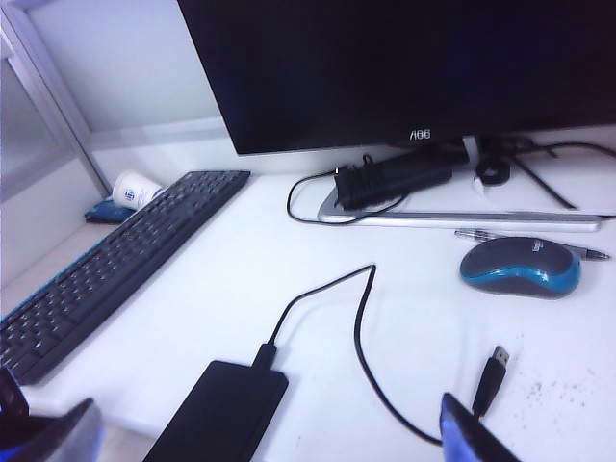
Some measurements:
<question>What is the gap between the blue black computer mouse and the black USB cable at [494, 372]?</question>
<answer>2.5in</answer>
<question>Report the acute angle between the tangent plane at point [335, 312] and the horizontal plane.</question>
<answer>0°</answer>
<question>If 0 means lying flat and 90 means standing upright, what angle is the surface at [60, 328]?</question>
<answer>3°</answer>
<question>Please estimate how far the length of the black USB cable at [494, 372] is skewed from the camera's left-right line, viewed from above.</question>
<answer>52°</answer>
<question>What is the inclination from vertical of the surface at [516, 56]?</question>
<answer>1°</answer>
